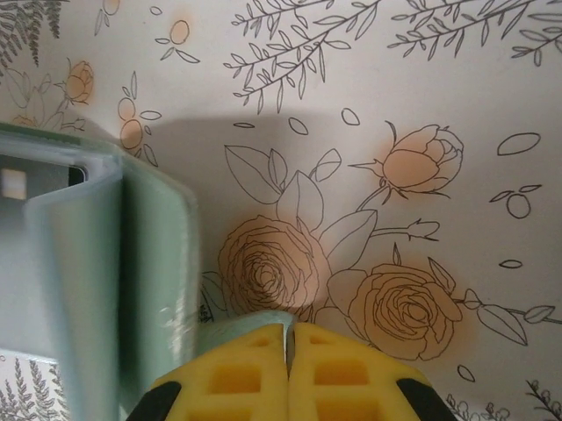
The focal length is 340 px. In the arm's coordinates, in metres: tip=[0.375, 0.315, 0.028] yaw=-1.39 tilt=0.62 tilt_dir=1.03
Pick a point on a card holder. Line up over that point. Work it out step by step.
Card holder: pixel (79, 289)
Spot straight below the gripper: (306, 325)
Gap right in the image ~ -0.044 m
Gap up in the image ~ 0.016 m
Image right, in the arm's axes = (cos(yaw), sin(yaw)) = (cos(-1.39), sin(-1.39)) = (0.180, -0.984)
Image up, in the arm's axes = (-sin(yaw), cos(yaw)) = (0.984, 0.180)
Move = gap right * image right + gap up * image up = -0.044 * (0.180, -0.984) + 0.016 * (0.984, 0.180) = (0.008, 0.046) m
Target = tip + move = (0.375, 0.315) + (0.008, 0.046) = (0.383, 0.361) m
Length of the move = sqrt(0.008**2 + 0.046**2) = 0.047 m
Lined up already (within 0.02 m)? 0.047 >= 0.02, so no
